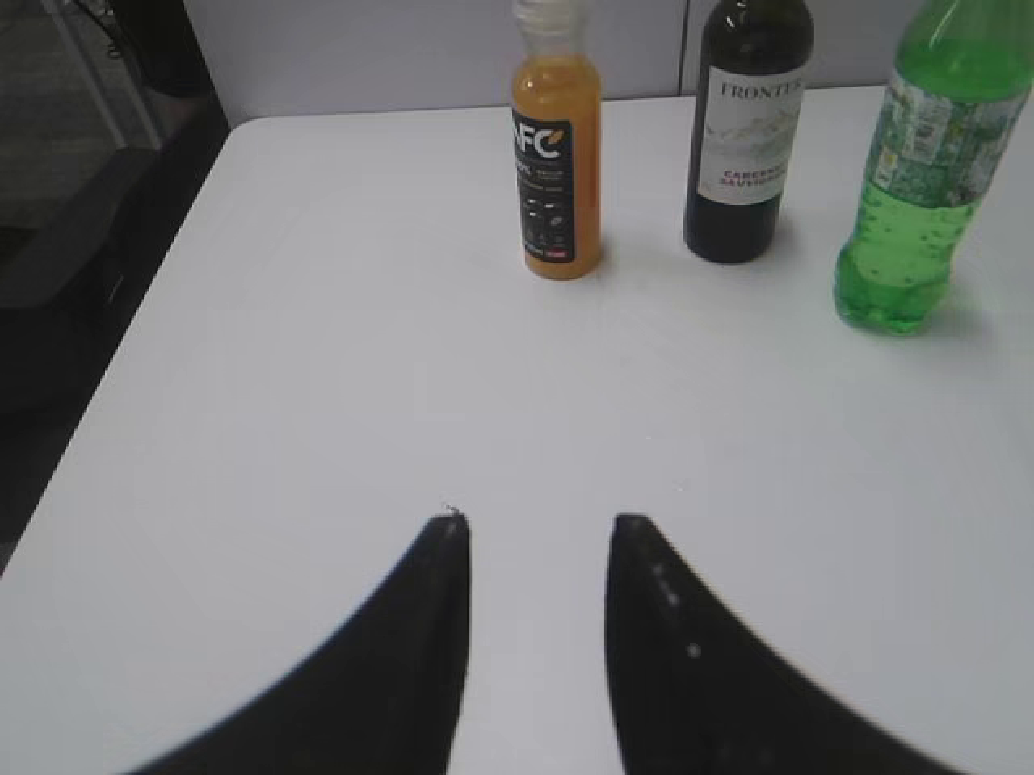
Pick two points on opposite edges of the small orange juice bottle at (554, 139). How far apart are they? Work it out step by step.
Real span ≈ 4.8 cm
Opposite edges: (516, 139), (598, 139)
Span in the image = 598 - 516 = 82 px
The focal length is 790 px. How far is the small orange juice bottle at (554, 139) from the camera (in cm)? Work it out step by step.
Depth = focal length · real span / span in the image = 790 · 4.8 / 82 = 46.2 cm
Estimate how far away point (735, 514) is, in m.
0.402
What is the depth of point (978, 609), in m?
0.361
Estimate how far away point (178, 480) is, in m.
0.431
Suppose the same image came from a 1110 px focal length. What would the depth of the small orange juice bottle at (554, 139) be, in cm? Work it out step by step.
Depth = focal length · real span / span in the image = 1110 · 4.8 / 82 = 65.0 cm
